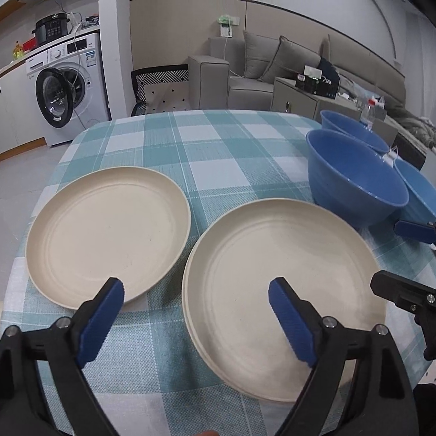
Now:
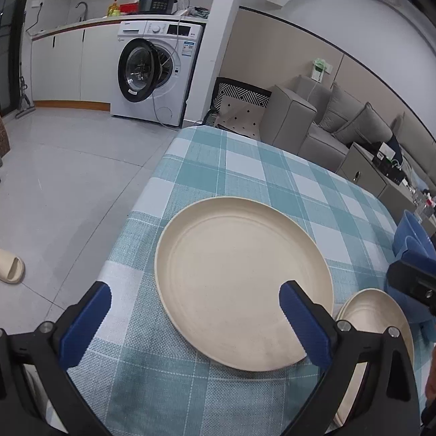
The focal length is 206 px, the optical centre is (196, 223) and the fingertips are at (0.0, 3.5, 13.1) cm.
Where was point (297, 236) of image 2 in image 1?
[157, 181]
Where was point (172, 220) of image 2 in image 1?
[38, 214]
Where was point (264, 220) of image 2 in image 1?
[123, 179]
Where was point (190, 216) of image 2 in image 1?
[57, 205]
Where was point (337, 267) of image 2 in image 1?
[224, 193]
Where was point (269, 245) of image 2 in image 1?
[129, 199]
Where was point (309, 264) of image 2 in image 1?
[170, 200]
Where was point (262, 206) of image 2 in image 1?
[121, 168]
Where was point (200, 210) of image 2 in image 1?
[65, 196]
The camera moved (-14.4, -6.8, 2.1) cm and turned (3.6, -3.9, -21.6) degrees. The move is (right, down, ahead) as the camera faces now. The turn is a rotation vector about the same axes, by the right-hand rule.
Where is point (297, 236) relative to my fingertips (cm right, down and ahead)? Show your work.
Match in image 1: (157, 181)
Lens distortion: too large to triangulate
Depth by eye ~ 24.1 cm
Right of the camera ~ 12.9 cm
Down from the camera ~ 1.7 cm
Offset = (right, down, depth) - fingertips = (12.9, 1.7, 24.1) - (0.0, 3.5, 13.1) = (12.9, -1.8, 11.0) cm
Between the fingers? no
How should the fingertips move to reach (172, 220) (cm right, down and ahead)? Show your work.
Match in image 1: (38, 214)
Lens distortion: too large to triangulate
Depth by eye ~ 20.3 cm
Right of the camera = (x - centre x) * depth / focal length = (172 - 196) * 20.3 / 206 = -2.4 cm
Down from the camera = (y - centre y) * depth / focal length = (220 - 223) * 20.3 / 206 = -0.3 cm
Offset = (right, down, depth) - fingertips = (-2.4, -0.3, 20.3) - (0.0, 3.5, 13.1) = (-2.4, -3.8, 7.2) cm
Between the fingers? no
